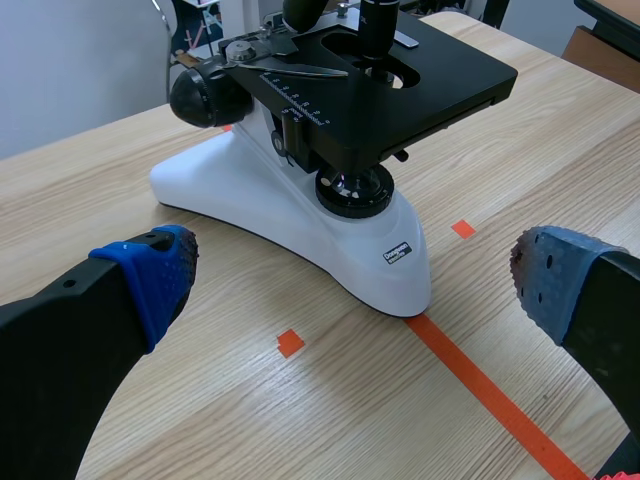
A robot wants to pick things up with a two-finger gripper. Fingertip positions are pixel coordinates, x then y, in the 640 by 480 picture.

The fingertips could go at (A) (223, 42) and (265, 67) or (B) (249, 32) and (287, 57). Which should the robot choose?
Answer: A

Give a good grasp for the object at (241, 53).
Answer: [[236, 73], [247, 38]]

